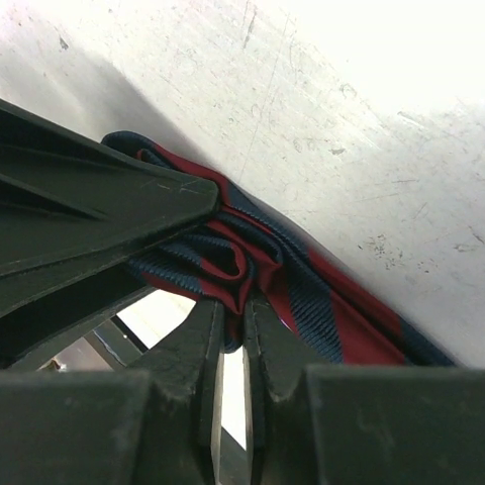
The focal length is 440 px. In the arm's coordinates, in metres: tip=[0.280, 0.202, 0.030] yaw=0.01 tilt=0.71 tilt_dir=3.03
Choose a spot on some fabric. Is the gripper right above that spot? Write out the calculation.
Fabric: at (238, 257)
Spot straight below the gripper: (267, 265)
Error right in the image ≈ -0.001 m
Error up in the image ≈ 0.016 m
Image right, in the arm's axes = (cos(yaw), sin(yaw)) = (cos(0.01), sin(0.01)) = (1.000, 0.010)
Image up, in the arm's axes = (-sin(yaw), cos(yaw)) = (-0.010, 1.000)
Move = error right × image right + error up × image up = -0.001 × (1.000, 0.010) + 0.016 × (-0.010, 1.000) = (-0.001, 0.016) m
Target = tip + move = (0.280, 0.202) + (-0.001, 0.016) = (0.279, 0.218) m
Length of the move = √((-0.001)² + 0.016²) = 0.016 m
Lined up (within 0.02 m)? 0.016 < 0.02, so yes
